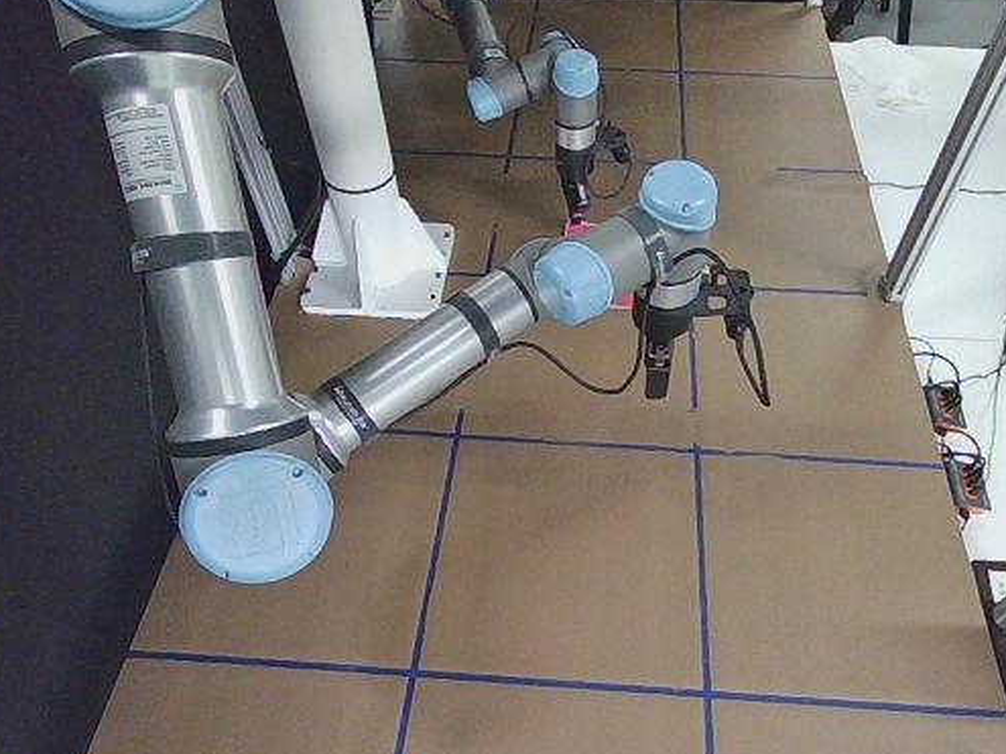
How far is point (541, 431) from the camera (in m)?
1.257
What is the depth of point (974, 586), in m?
1.105
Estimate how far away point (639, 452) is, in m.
1.233
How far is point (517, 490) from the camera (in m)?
1.192
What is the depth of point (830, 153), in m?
1.716
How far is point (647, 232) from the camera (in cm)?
72.8
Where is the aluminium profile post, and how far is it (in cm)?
(998, 80), 108.0 cm
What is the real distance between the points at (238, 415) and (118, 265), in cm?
64.8
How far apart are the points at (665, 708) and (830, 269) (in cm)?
96.0
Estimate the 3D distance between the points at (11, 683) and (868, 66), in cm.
243.3
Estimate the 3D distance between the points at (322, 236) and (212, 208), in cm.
89.8
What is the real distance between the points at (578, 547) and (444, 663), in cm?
25.9
